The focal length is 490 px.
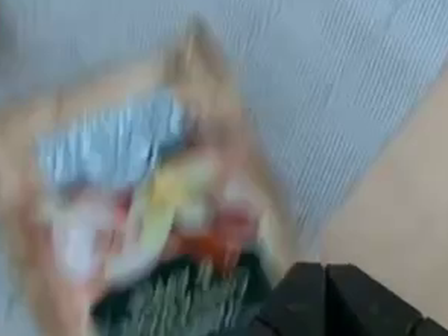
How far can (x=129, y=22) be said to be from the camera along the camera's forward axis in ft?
0.421

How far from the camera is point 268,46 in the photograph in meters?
0.129

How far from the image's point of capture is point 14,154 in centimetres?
12.5

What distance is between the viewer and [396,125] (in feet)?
0.424

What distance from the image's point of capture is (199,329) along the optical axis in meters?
0.124

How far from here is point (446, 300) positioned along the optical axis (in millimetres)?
127

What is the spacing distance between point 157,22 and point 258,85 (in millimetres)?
30

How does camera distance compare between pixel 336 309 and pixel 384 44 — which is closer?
pixel 336 309

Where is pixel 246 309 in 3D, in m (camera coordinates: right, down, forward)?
(0.006, 0.036, 0.124)

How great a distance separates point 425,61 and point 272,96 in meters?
0.044

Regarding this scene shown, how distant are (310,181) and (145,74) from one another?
5.0cm

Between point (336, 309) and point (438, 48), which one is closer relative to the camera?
point (336, 309)

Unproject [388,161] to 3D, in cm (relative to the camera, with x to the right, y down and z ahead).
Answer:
(4.4, -0.2, 12.8)

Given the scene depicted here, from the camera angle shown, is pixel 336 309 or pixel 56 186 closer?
pixel 336 309

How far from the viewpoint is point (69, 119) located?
0.414 ft

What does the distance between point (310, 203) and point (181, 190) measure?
1.32 inches

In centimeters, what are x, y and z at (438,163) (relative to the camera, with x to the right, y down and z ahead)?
(5.9, -0.1, 12.9)

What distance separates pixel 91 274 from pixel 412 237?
84 mm

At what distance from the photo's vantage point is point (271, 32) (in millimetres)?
129

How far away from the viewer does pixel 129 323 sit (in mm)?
123

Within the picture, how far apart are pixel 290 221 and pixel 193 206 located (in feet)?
0.083
